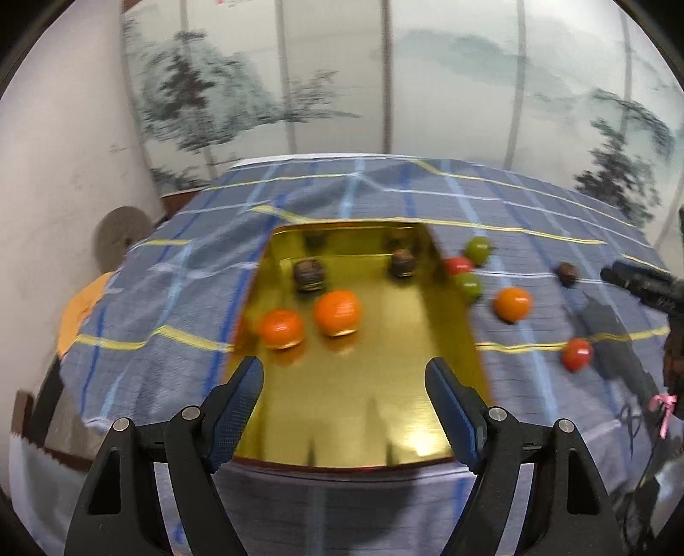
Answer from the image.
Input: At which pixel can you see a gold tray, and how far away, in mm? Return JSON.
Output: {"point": [363, 406], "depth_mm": 190}
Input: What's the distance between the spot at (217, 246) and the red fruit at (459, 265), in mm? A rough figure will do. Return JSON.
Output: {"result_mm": 294}
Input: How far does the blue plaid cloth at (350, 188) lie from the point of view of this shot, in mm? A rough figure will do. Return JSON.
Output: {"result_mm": 411}
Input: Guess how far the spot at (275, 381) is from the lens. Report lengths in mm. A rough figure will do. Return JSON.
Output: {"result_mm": 206}
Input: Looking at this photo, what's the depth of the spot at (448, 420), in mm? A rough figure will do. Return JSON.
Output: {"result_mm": 80}
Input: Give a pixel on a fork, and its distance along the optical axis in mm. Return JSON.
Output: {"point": null, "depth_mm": null}
